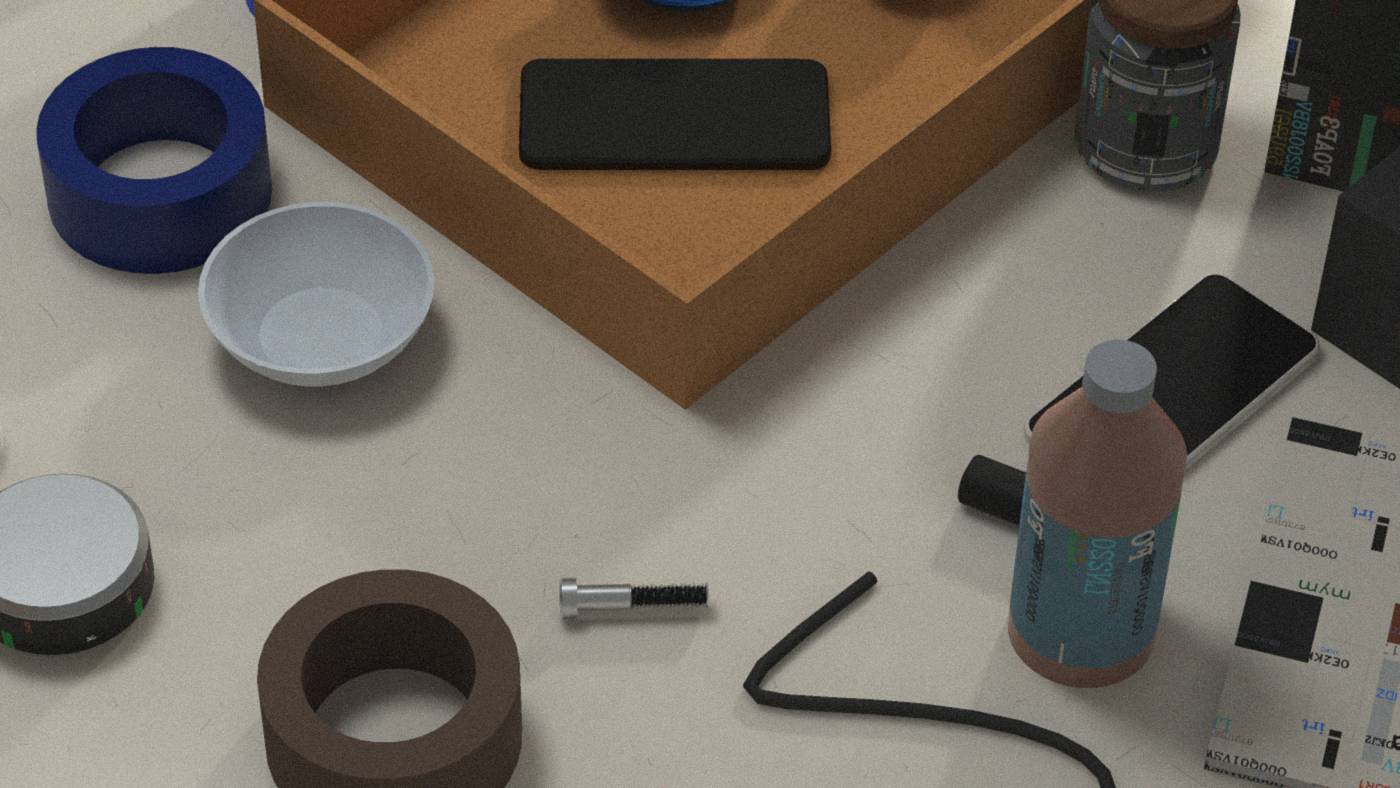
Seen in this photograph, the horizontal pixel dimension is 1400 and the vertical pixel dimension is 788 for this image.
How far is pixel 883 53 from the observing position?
191.6 cm

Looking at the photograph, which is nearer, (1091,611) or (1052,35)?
(1091,611)

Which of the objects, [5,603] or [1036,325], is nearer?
[5,603]

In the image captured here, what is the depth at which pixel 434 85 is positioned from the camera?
1.896 meters

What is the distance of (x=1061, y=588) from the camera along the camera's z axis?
5.248 feet

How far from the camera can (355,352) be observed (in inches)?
69.68

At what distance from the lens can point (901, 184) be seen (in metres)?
1.797

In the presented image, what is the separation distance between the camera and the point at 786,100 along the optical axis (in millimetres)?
1880

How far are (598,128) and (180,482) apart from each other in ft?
0.982

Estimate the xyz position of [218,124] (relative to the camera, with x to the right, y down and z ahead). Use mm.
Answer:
(-243, -136, 1842)

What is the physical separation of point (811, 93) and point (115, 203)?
1.194ft

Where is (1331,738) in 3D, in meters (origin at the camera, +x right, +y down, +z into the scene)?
(0.280, 0.153, 1.618)

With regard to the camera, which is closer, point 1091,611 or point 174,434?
point 1091,611

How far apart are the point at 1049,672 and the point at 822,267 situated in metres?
0.251

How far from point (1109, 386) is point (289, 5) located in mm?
533

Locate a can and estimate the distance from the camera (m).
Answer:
[70, 564], 1.641 m

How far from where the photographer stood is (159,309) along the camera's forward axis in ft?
5.880

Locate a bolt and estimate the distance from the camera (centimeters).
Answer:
(625, 596), 166.0 centimeters

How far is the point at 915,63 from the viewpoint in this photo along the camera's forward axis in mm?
1912
